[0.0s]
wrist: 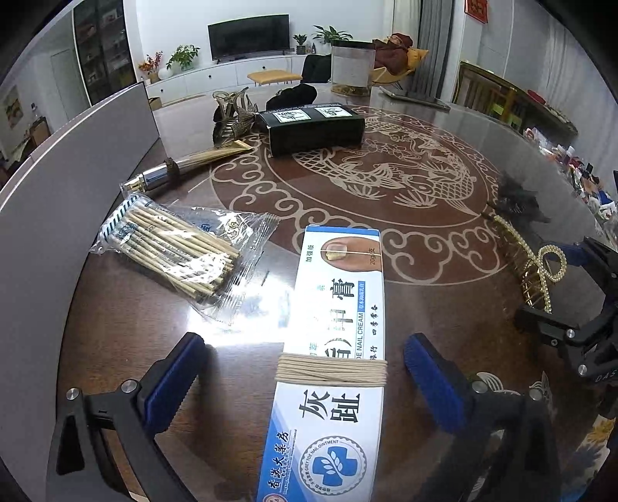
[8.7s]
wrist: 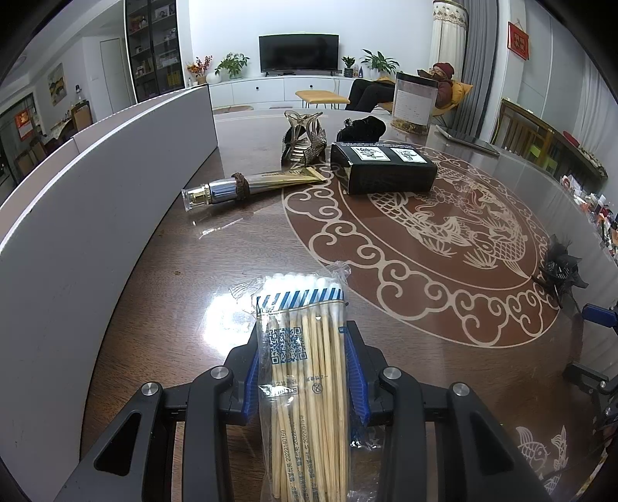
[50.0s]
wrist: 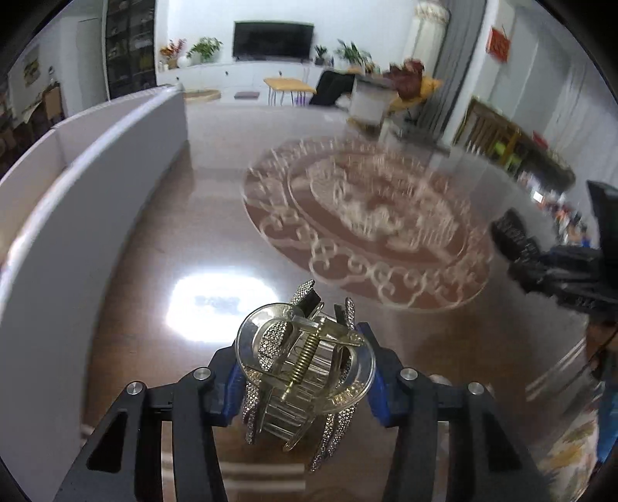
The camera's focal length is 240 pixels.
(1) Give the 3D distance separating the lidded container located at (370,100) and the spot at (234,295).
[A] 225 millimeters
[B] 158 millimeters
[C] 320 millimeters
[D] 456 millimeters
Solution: [D] 456 millimeters
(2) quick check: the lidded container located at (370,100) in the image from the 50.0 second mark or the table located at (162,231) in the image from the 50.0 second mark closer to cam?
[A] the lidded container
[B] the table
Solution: [B] the table
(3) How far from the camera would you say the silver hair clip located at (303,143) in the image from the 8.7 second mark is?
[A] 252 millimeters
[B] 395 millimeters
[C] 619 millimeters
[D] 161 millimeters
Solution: [A] 252 millimeters
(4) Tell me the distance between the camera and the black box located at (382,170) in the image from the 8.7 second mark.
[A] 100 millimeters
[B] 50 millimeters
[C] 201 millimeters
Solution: [C] 201 millimeters
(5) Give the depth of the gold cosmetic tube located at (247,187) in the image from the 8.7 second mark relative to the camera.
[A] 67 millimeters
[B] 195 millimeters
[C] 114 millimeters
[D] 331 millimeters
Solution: [B] 195 millimeters
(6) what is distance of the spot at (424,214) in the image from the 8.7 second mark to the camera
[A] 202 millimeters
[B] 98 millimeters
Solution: [A] 202 millimeters
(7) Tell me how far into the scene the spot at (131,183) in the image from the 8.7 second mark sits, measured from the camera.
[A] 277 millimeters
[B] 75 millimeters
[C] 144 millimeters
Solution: [C] 144 millimeters
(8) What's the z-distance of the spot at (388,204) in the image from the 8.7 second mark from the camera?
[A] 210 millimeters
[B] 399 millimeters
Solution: [A] 210 millimeters
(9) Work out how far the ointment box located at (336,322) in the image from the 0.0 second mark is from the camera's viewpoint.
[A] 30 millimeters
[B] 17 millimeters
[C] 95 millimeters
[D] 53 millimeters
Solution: [C] 95 millimeters
